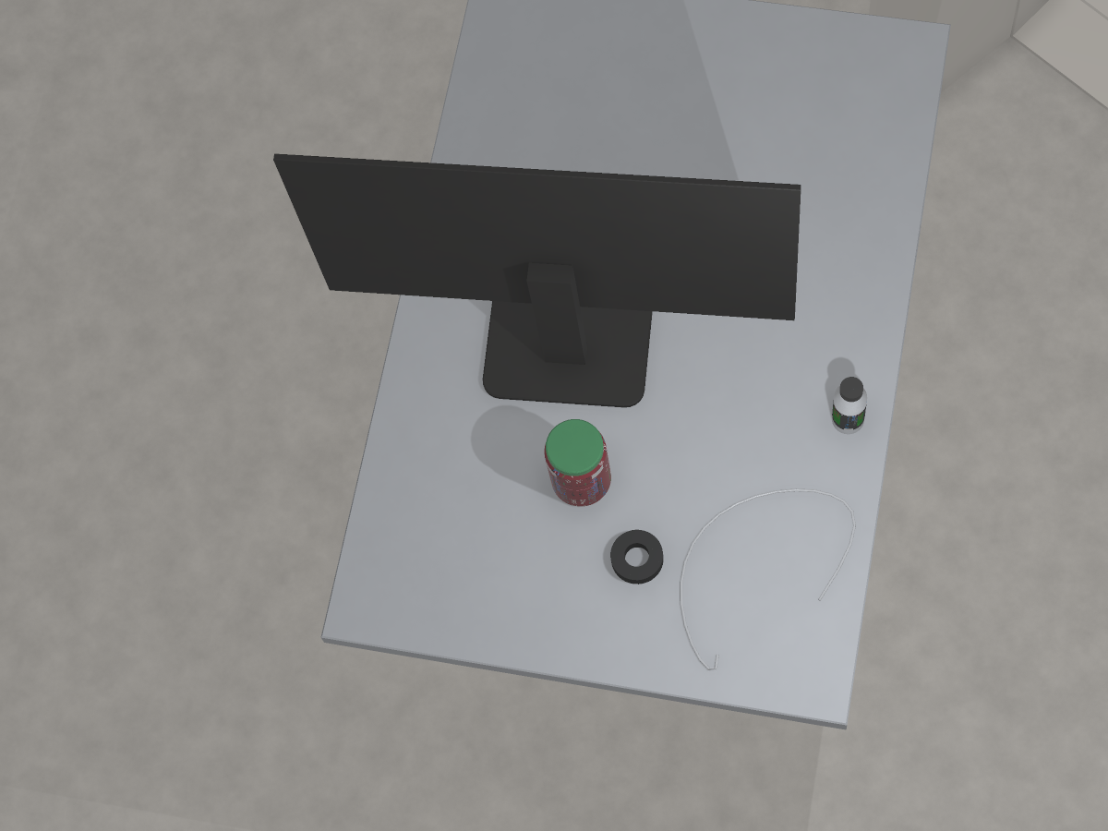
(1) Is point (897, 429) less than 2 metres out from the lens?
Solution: no
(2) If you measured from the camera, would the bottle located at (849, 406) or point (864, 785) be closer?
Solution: The bottle located at (849, 406) sits closer.
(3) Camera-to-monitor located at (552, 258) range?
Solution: Estimated at 2.80 metres.
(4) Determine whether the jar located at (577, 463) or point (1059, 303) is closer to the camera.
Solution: I'd say the jar located at (577, 463).
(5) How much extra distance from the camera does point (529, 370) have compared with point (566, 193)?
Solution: It's 0.43 metres deeper.
